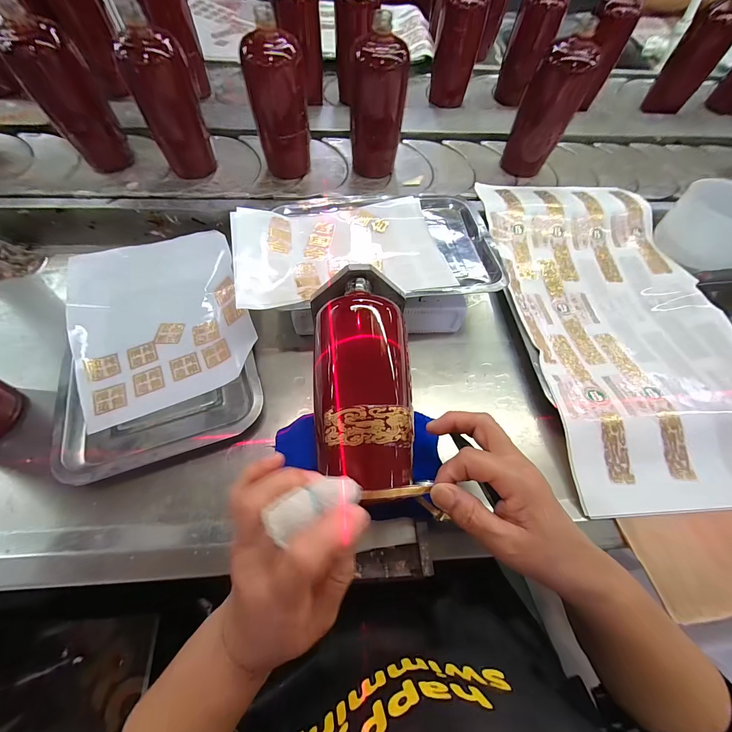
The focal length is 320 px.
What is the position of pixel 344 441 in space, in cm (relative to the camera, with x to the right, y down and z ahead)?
(-1.6, 5.5, 23.0)

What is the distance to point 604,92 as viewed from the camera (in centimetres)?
77.6

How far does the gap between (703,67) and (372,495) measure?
3.502ft

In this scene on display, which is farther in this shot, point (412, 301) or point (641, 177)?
point (641, 177)

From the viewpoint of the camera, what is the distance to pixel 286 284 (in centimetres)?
37.6

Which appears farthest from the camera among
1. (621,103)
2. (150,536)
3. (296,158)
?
(621,103)

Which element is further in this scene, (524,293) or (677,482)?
(524,293)

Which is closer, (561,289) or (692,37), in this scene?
(561,289)

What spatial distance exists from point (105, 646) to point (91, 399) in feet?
1.02

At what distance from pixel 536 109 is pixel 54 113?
0.72m

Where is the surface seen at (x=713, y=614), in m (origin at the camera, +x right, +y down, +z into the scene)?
(0.293, 0.209, 0.267)

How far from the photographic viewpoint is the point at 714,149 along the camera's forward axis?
69.0 cm

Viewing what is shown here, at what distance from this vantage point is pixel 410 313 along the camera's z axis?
0.40 meters

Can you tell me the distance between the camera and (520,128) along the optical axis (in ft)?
1.76

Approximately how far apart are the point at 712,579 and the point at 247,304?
513mm

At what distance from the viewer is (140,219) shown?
49.0cm

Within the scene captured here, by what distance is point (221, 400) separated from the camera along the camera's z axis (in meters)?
0.37

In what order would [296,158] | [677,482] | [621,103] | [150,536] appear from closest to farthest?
[150,536] → [677,482] → [296,158] → [621,103]

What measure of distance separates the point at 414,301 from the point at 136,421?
34.6 centimetres

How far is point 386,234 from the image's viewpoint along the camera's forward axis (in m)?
0.44

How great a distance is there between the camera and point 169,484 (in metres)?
0.32

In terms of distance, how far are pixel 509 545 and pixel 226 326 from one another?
377 mm

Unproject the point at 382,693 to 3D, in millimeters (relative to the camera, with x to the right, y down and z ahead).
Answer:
(9, 188, 181)
